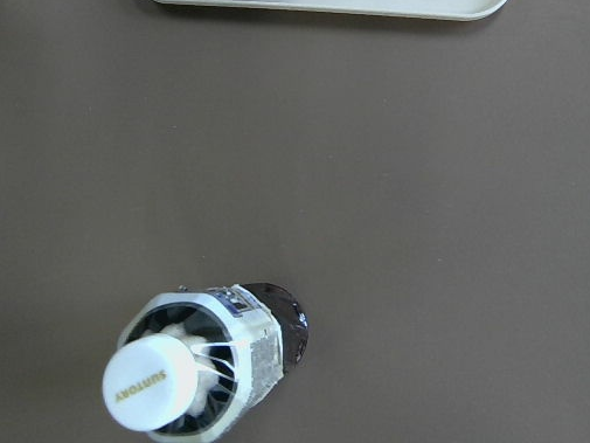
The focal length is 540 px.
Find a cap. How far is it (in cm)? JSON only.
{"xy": [151, 378], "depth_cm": 20.7}
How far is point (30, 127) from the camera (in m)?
0.456
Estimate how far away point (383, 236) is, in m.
0.384
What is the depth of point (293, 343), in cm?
32.4
